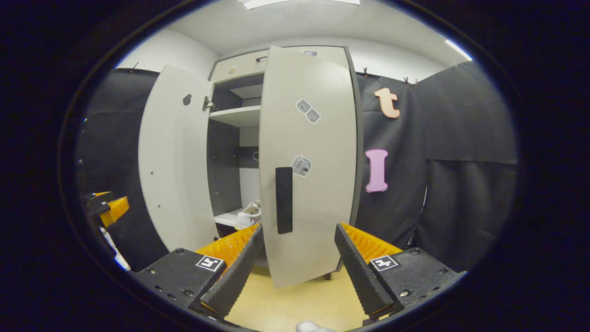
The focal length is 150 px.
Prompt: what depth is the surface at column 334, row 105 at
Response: 34.3 centimeters

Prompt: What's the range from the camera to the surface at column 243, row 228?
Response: 40.7 centimeters

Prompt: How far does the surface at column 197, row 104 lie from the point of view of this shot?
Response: 36.2 centimeters

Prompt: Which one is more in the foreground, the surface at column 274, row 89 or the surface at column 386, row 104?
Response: The surface at column 274, row 89

